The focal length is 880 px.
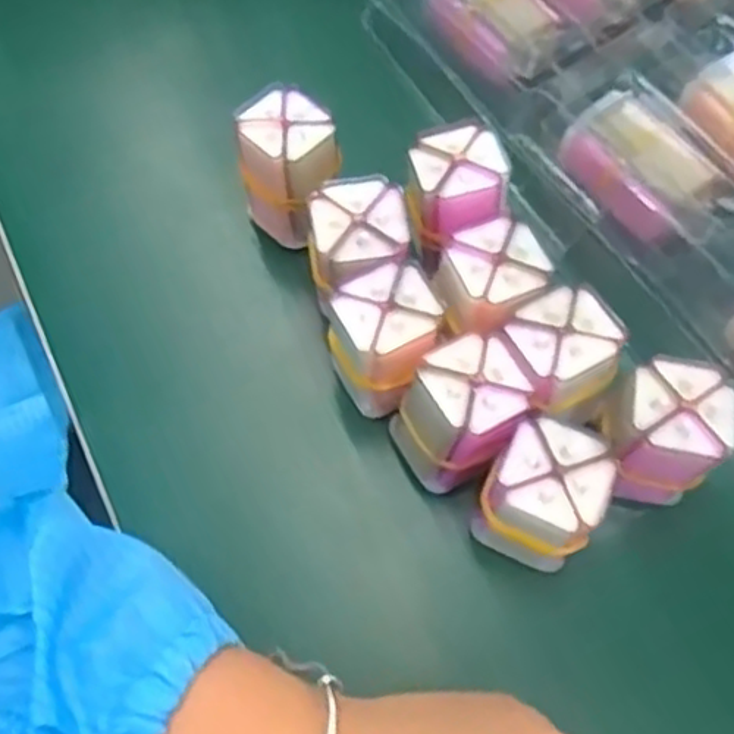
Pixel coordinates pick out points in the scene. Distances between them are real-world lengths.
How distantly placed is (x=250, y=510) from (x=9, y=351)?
0.866 feet

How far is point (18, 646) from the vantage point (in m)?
0.259

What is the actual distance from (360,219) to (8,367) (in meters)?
0.298

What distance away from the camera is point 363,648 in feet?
1.087

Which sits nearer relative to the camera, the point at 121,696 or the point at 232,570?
the point at 121,696

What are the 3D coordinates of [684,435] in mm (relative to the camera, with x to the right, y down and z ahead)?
(101, 21, 288)

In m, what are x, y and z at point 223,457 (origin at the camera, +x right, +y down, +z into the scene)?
(-0.056, 0.035, 0.337)

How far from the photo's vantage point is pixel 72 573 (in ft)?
0.895

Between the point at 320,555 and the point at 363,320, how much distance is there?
0.095 m

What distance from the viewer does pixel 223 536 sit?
332mm

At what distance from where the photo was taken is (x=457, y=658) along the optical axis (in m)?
0.336

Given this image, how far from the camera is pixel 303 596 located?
0.333 metres

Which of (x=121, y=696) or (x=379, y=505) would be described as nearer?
(x=121, y=696)

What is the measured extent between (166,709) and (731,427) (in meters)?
0.194

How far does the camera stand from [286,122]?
0.329 meters

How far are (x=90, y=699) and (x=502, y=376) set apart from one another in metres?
0.159

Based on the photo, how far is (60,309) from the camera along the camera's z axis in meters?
0.367

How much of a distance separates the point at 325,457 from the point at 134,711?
12.1 cm

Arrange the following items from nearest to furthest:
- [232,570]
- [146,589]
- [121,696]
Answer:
[121,696]
[146,589]
[232,570]

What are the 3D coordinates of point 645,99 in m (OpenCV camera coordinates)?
(0.118, -0.114, 0.374)

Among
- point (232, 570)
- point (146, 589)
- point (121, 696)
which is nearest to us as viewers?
point (121, 696)

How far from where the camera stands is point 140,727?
0.827ft

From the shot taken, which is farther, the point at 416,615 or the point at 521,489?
the point at 416,615
